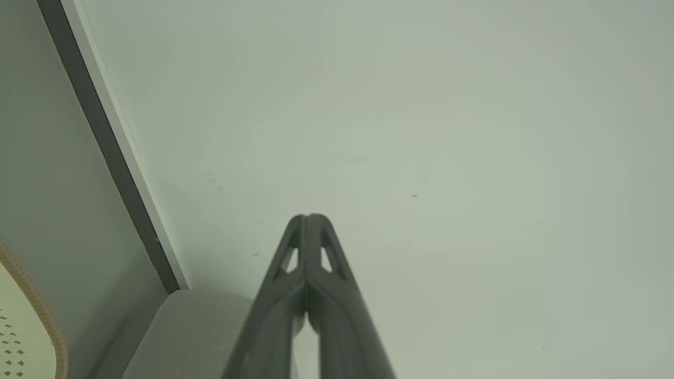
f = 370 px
Which is the more faraway one, the spot at pixel (x=591, y=266) or the spot at pixel (x=64, y=134)?
A: the spot at pixel (x=64, y=134)
B: the spot at pixel (x=591, y=266)
B
Checking: how far is the spot at pixel (x=611, y=51) from my camera right now?
A: 36 cm
B: 58 cm
B
How far is the spot at pixel (x=614, y=77) from where the picture was taken?
A: 60 cm
B: 144 cm
C: 38 cm
D: 92 cm
A
How far from the camera would you say the spot at pixel (x=435, y=84) is?
A: 94 cm
B: 39 cm
C: 60 cm
C
